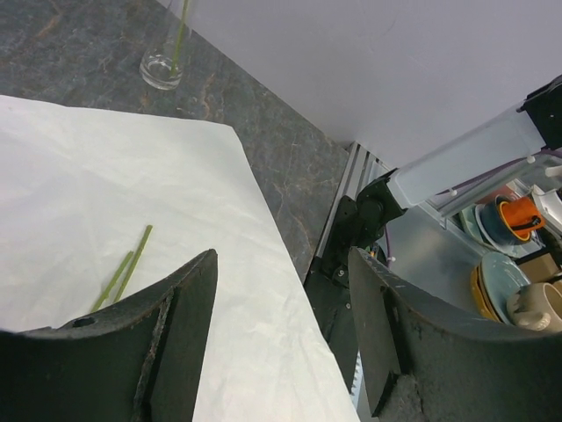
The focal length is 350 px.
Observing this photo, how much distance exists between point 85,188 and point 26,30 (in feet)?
0.929

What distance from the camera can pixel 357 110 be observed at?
0.787 metres

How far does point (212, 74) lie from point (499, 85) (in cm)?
57.3

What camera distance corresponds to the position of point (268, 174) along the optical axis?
2.017 ft

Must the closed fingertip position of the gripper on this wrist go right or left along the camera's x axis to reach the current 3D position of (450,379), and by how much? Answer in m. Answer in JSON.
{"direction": "right", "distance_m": 0.030}

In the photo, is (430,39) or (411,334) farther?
(430,39)

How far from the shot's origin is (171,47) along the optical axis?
24.43 inches

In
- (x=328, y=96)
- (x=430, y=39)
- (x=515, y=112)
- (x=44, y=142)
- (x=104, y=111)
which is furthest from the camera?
(x=328, y=96)

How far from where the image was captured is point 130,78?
1.830ft

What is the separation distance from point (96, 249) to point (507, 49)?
757 mm

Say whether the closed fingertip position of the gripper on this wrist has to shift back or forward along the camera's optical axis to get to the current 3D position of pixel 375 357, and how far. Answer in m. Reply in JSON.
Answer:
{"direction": "back", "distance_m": 0.045}

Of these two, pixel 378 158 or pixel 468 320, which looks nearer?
pixel 468 320

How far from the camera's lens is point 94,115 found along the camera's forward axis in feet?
1.564

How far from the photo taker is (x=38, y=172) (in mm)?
394

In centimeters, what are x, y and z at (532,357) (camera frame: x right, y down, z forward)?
(3.1, 1.8, 4.3)

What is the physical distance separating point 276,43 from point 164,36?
0.744 ft

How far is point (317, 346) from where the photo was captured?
0.476 meters

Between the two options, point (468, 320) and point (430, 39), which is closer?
point (468, 320)

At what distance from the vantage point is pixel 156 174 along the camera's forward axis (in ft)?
1.600

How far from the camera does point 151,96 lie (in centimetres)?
56.3

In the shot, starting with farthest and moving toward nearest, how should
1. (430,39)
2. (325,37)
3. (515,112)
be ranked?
(325,37)
(430,39)
(515,112)

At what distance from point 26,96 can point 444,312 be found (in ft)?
1.812

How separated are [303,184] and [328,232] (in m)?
0.106

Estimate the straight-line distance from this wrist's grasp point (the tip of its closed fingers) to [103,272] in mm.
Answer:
312

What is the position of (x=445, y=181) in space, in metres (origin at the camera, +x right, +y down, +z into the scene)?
(0.216, -0.042, 0.463)

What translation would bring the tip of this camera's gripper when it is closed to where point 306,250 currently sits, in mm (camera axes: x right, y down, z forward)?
(36, 44, 421)

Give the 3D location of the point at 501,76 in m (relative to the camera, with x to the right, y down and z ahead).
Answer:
(0.423, -0.266, 0.665)
